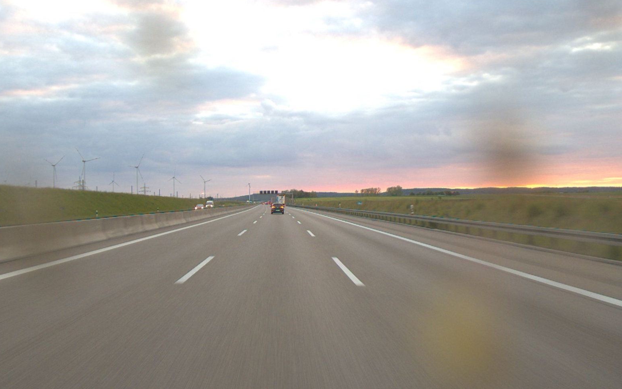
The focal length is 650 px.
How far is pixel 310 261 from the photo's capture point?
16.9 m

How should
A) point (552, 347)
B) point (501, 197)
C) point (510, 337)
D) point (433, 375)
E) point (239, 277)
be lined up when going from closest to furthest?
point (433, 375) → point (552, 347) → point (510, 337) → point (239, 277) → point (501, 197)

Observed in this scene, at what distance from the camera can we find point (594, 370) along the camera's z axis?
238 inches

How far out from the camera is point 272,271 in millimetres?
14367

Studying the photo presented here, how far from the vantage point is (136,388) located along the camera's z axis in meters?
5.29

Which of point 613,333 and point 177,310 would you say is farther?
point 177,310

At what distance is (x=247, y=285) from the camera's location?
1184 centimetres

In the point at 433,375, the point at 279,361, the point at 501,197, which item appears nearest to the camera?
the point at 433,375

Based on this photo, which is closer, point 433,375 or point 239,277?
point 433,375

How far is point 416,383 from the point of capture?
5.52 m

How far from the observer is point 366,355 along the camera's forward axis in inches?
254

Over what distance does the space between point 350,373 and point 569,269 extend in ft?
35.8

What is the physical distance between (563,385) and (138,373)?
3.66 m

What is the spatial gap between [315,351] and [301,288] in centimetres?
493

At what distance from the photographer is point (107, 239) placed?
24.5m

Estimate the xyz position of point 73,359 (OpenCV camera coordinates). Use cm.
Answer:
(-230, 153, 620)

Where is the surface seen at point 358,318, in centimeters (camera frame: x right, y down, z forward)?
(64, 158, 866)

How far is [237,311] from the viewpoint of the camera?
29.7ft

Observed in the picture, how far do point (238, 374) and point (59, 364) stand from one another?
1768 mm

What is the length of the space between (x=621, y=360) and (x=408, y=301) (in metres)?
4.04

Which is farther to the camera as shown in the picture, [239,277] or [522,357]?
[239,277]

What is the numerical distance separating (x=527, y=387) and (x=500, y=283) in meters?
7.35

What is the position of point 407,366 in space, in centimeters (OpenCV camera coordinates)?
(90, 154, 606)
